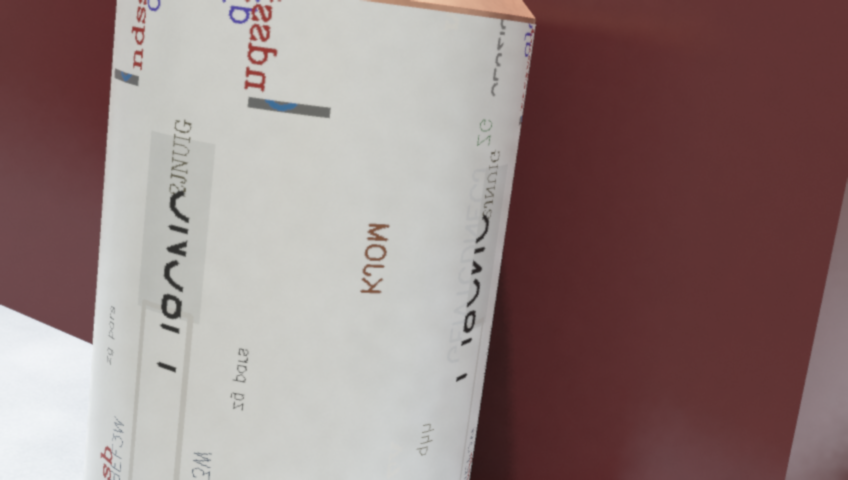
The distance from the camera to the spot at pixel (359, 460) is 0.180 m.
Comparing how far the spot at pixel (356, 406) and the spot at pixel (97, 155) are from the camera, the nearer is the spot at pixel (356, 406).
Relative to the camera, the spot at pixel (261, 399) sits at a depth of 0.175 m.
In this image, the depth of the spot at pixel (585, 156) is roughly 0.217 m.
